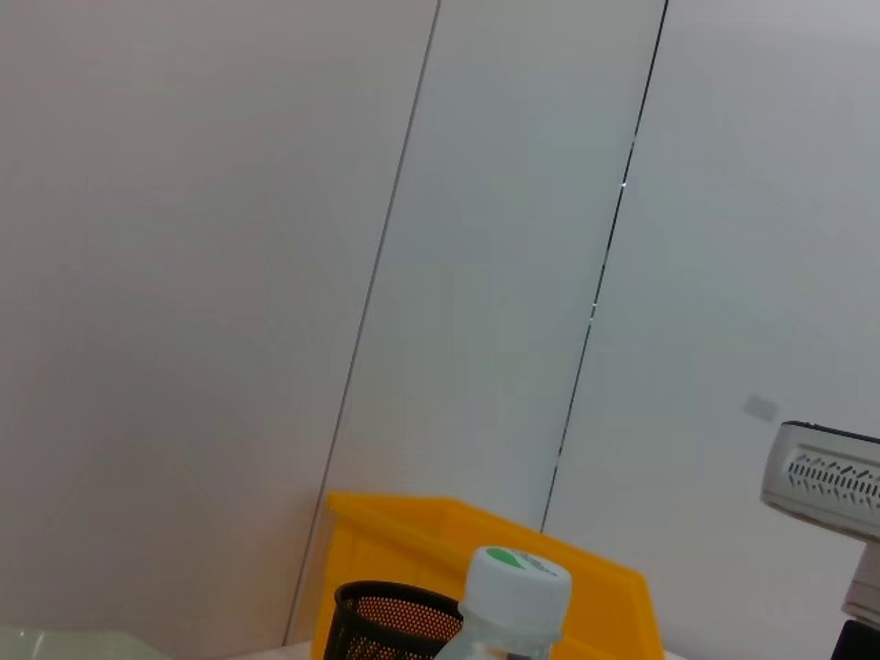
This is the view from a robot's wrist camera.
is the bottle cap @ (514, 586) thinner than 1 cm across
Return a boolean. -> false
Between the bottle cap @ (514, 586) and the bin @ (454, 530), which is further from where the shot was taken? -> The bin sits farther back.
